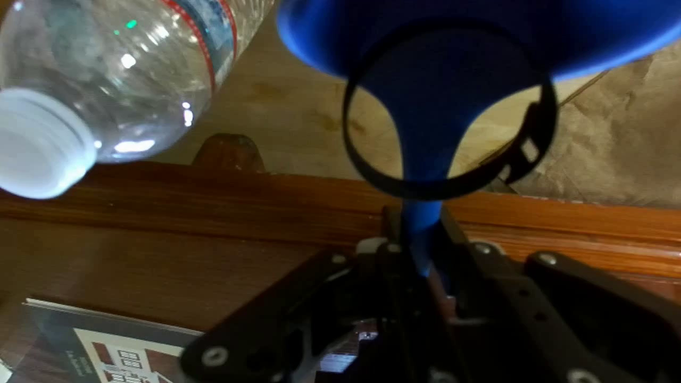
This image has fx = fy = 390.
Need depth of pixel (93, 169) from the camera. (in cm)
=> 19.5 cm
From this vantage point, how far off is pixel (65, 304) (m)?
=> 0.239 m
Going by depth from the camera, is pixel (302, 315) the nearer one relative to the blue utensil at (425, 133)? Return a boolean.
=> true
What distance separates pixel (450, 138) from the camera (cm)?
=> 13.0 cm
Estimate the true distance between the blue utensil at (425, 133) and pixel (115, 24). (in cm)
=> 10.5 cm
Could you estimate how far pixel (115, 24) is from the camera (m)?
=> 0.124 m
